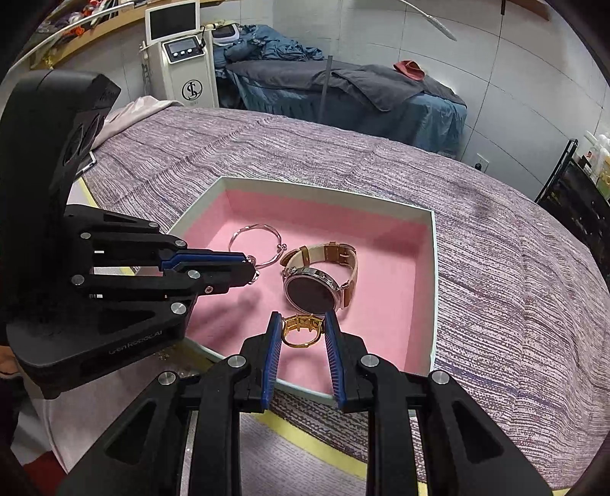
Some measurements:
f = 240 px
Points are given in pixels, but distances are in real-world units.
the spot at pixel 298,373–the spot at pixel 231,118 distance: 49.3 centimetres
shallower of the spot at pixel 298,373 and the spot at pixel 501,273: the spot at pixel 298,373
distance from the spot at pixel 159,262 to the spot at pixel 501,273: 28.1 centimetres
